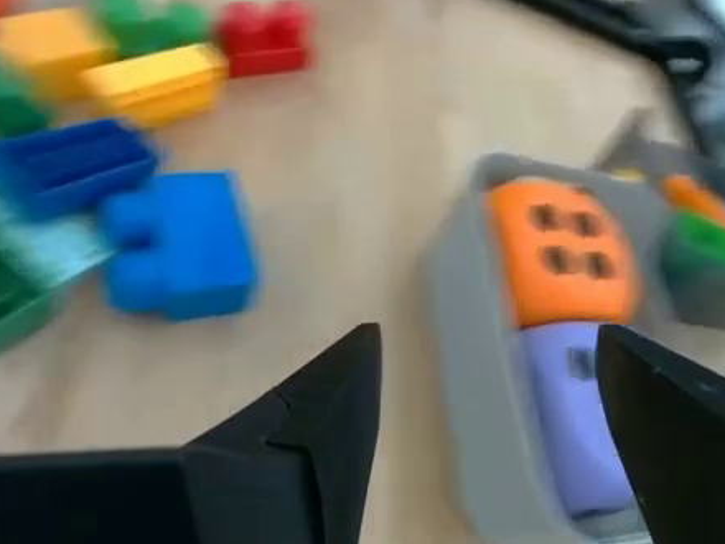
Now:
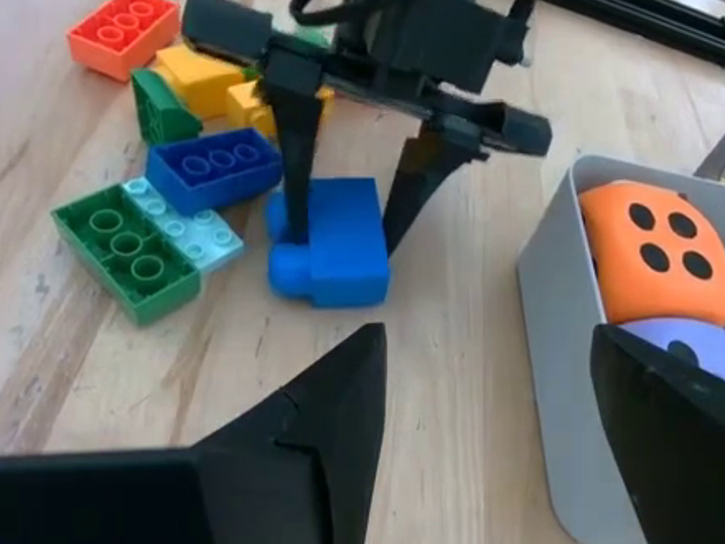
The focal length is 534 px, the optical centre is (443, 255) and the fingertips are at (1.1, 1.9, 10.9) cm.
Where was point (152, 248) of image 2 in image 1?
out of view
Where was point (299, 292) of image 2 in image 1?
[151, 305]
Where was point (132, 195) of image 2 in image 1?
out of view
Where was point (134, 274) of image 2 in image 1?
out of view
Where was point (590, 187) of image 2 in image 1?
[494, 184]
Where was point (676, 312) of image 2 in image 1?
[579, 315]
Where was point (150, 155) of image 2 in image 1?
out of view
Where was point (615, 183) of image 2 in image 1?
[519, 180]
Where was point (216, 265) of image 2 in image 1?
[77, 280]
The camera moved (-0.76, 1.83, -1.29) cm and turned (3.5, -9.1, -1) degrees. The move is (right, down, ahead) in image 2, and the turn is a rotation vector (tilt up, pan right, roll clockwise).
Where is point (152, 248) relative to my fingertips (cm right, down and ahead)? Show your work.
In image 1: out of view, so can't triangulate
Depth by eye ≈ 25.3 cm
Right of the camera = (x - centre x) × depth / focal length = (152 - 443) × 25.3 / 534 = -13.8 cm
Down from the camera = (y - centre y) × depth / focal length = (248 - 255) × 25.3 / 534 = -0.3 cm
From the fingertips = (right, down, depth) - fingertips = (-13.8, -0.3, 25.3) - (1.1, 1.9, 10.9) = (-14.9, -2.2, 14.4) cm
Would the fingertips close on that exact spot? no
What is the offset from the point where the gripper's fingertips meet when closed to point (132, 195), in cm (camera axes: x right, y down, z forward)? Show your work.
In image 1: out of view, so can't triangulate
Depth by eye ≈ 26.4 cm
Right of the camera = (x - centre x) × depth / focal length = (132 - 443) × 26.4 / 534 = -15.4 cm
Down from the camera = (y - centre y) × depth / focal length = (195 - 255) × 26.4 / 534 = -3.0 cm
From the fingertips = (right, down, depth) - fingertips = (-15.4, -3.0, 26.4) - (1.1, 1.9, 10.9) = (-16.5, -4.9, 15.5) cm
Would the fingertips close on that exact spot? no
